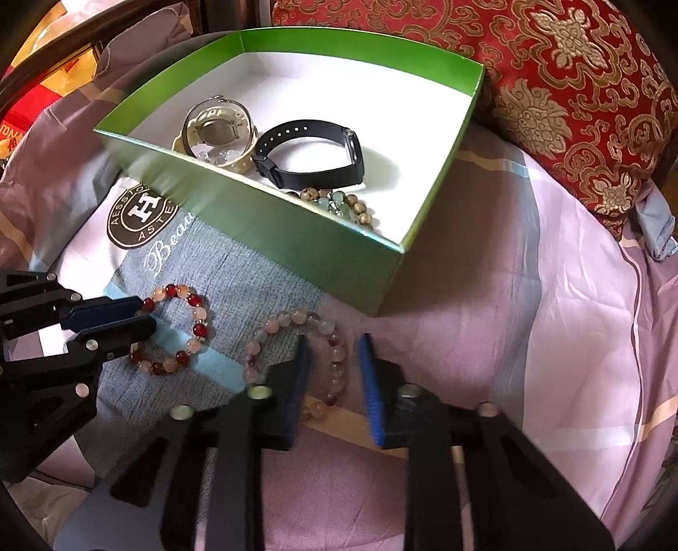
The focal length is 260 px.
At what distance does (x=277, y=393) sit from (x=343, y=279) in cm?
5.2

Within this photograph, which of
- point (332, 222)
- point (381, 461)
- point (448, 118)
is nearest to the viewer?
point (332, 222)

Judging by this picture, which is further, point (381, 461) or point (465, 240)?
point (465, 240)

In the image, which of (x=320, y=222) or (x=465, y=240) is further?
(x=465, y=240)

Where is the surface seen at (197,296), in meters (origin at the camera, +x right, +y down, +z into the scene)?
(-0.082, 0.012, 0.138)

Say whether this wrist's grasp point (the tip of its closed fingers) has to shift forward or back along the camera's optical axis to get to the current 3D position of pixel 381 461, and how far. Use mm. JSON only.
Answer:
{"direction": "back", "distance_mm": 30}

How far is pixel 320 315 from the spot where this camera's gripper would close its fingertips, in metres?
0.019

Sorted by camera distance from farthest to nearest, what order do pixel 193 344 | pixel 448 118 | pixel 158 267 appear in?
pixel 448 118, pixel 158 267, pixel 193 344

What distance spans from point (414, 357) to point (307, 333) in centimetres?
5.5

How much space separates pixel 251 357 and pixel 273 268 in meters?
0.051

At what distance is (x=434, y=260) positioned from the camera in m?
0.140

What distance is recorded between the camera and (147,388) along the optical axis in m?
0.111

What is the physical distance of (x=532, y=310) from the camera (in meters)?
0.119

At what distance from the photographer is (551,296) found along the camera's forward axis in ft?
0.404

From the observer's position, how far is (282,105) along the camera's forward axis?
0.210m

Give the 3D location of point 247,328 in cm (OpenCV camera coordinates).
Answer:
(-4.7, 2.7, 13.1)

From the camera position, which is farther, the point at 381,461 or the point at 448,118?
the point at 448,118

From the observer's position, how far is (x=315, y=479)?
0.096m

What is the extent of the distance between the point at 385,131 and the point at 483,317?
160 mm

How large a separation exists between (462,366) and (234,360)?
0.117 metres

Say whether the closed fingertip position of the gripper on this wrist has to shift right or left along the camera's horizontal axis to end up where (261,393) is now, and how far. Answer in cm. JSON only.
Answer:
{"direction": "left", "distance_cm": 2.6}

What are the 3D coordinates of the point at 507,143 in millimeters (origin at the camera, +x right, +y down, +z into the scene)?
(159, -125, 180)

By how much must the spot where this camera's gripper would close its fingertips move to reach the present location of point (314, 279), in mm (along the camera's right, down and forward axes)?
(-12, -35, 0)

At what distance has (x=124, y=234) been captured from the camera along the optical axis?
0.156 metres

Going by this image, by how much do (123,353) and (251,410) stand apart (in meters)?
0.099

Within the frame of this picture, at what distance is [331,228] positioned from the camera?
76 millimetres

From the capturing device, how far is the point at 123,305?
0.385ft
